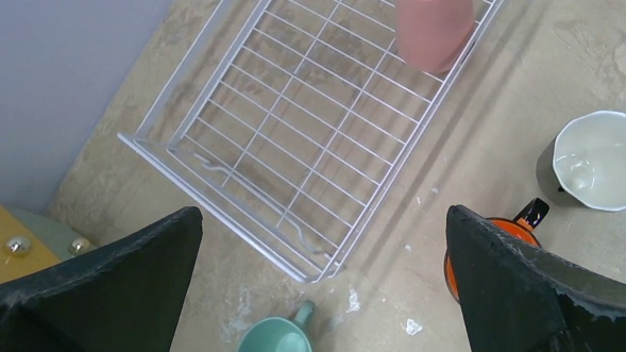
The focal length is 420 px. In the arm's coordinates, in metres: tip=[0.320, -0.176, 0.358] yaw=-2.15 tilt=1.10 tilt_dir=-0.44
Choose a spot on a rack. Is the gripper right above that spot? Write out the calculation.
Rack: at (289, 131)
Spot straight below the gripper: (414, 238)
Error right in the picture ≈ -0.151 m
Error up in the picture ≈ 0.136 m
Picture right, in the arm's axes = (cos(yaw), sin(yaw)) = (cos(-2.15), sin(-2.15)) = (-0.547, -0.837)
Picture up, in the arm's axes = (-sin(yaw), cos(yaw)) = (0.837, -0.547)
Move = error right × picture right + error up × picture up = -0.151 × (-0.547, -0.837) + 0.136 × (0.837, -0.547) = (0.196, 0.052) m
Target = tip + move = (0.320, -0.176) + (0.196, 0.052) = (0.516, -0.124) m
Distance to move = √(0.196² + 0.052²) = 0.203 m
Lined up (within 0.02 m)? 0.203 ≥ 0.02, so no
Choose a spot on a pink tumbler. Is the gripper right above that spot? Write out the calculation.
Pink tumbler: at (436, 14)
Spot straight below the gripper: (414, 238)
Error right in the picture ≈ 0.042 m
Error up in the picture ≈ 0.184 m
Picture right, in the arm's axes = (cos(yaw), sin(yaw)) = (cos(-2.15), sin(-2.15)) = (-0.547, -0.837)
Picture up, in the arm's axes = (-sin(yaw), cos(yaw)) = (0.837, -0.547)
Move = error right × picture right + error up × picture up = 0.042 × (-0.547, -0.837) + 0.184 × (0.837, -0.547) = (0.131, -0.136) m
Target = tip + move = (0.320, -0.176) + (0.131, -0.136) = (0.451, -0.312) m
Distance to move = √(0.131² + (-0.136)²) = 0.189 m
Lined up (within 0.02 m)? 0.189 ≥ 0.02, so no
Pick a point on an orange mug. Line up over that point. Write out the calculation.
Orange mug: at (523, 227)
Spot straight below the gripper: (414, 238)
Error right in the picture ≈ 0.105 m
Error up in the picture ≈ 0.008 m
Picture right, in the arm's axes = (cos(yaw), sin(yaw)) = (cos(-2.15), sin(-2.15)) = (-0.547, -0.837)
Picture up, in the arm's axes = (-sin(yaw), cos(yaw)) = (0.837, -0.547)
Move = error right × picture right + error up × picture up = 0.105 × (-0.547, -0.837) + 0.008 × (0.837, -0.547) = (-0.051, -0.092) m
Target = tip + move = (0.320, -0.176) + (-0.051, -0.092) = (0.269, -0.268) m
Distance to move = √((-0.051)² + (-0.092)²) = 0.105 m
Already lined up (within 0.02 m)? 0.105 ≥ 0.02, so no
